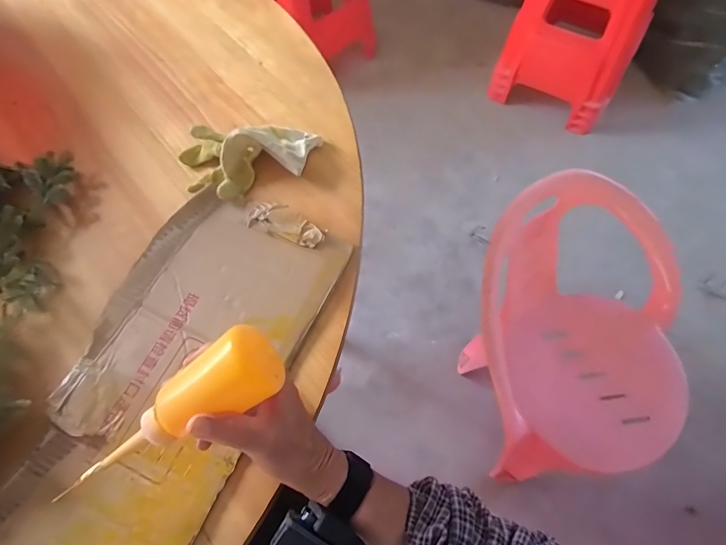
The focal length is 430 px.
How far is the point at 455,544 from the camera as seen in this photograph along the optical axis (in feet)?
1.078

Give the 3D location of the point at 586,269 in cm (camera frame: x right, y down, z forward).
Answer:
(65.3, -0.8, 125.1)

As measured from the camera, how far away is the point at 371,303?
1.207 metres

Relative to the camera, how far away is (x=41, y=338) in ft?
1.388

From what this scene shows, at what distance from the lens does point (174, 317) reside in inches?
16.72

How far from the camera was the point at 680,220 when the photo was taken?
4.326ft

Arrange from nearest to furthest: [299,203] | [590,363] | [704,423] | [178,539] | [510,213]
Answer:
[178,539] → [299,203] → [510,213] → [590,363] → [704,423]

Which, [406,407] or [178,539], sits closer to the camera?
[178,539]

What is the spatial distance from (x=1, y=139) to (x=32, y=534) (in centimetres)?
48.2

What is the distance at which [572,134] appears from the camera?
4.532 feet

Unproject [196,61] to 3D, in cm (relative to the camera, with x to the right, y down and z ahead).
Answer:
(-22.8, -29.0, 58.9)

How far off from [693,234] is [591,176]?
824 millimetres

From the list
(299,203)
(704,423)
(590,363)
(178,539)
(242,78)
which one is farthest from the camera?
(704,423)

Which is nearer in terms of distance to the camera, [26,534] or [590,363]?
[26,534]

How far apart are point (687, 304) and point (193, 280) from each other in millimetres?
1219

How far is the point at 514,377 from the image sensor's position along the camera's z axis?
2.814 feet

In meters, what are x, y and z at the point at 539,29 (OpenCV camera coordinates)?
(0.517, -0.714, 1.256)

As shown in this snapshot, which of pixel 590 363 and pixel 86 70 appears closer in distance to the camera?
pixel 86 70

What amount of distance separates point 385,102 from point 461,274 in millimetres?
657

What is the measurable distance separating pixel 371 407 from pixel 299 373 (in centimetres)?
74.5

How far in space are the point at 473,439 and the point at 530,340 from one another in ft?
0.996

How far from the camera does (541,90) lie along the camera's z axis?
138.9 centimetres

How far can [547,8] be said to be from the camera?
1208 mm
